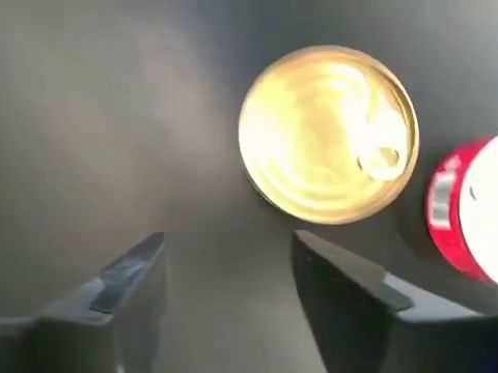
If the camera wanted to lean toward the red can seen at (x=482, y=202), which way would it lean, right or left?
Right
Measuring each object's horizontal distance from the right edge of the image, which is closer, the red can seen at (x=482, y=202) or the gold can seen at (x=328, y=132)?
The red can
